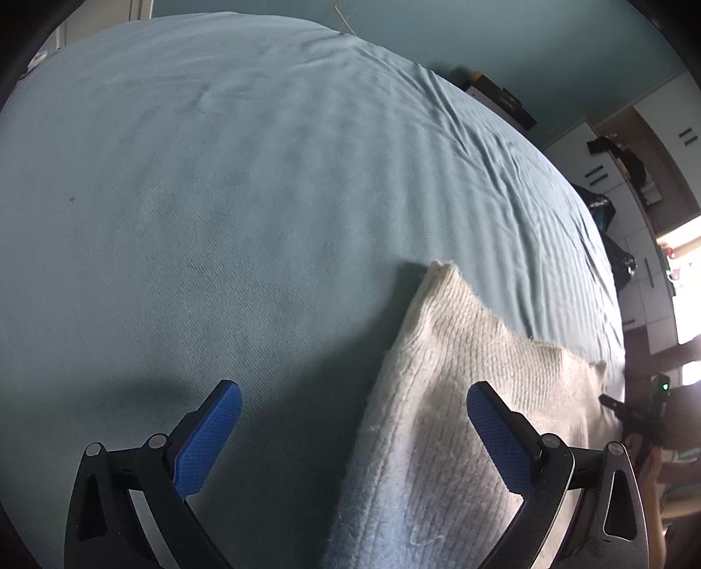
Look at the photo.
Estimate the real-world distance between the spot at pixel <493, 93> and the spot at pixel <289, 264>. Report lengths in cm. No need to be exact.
142 centimeters

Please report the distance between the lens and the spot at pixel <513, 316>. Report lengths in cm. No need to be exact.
23 centimeters

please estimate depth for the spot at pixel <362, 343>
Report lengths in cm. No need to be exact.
16 centimeters

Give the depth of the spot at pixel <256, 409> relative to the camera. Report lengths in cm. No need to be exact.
13 centimeters

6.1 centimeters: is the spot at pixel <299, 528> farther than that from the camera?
yes

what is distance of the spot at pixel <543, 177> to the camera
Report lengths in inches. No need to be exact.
17 inches

